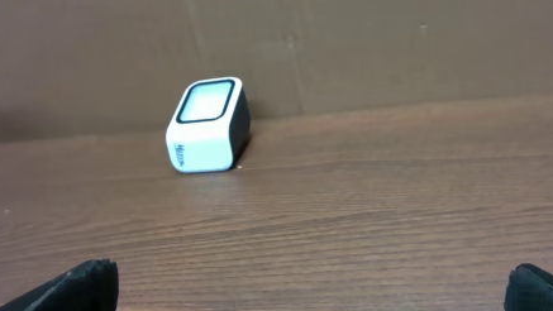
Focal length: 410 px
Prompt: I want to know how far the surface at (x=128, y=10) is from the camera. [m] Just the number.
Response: 0.657

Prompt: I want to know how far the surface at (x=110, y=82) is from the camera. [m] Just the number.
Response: 0.735

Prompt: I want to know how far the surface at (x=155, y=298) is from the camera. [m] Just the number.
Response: 0.372

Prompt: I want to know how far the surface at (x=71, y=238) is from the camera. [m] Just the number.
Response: 0.488

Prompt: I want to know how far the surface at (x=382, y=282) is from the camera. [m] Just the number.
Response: 0.325

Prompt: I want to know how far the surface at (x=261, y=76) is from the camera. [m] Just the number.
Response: 0.647

